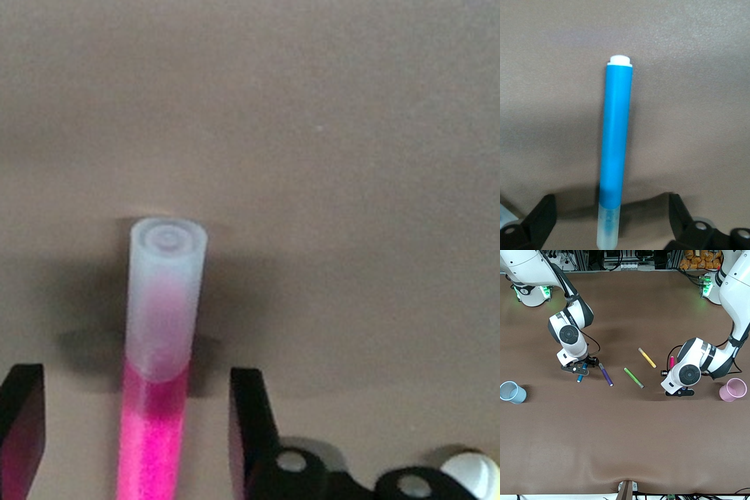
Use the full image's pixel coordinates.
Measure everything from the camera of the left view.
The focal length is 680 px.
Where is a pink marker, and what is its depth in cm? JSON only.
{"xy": [151, 450], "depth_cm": 16.9}
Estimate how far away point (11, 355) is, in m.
0.168
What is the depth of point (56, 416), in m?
0.180
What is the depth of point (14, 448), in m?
0.137
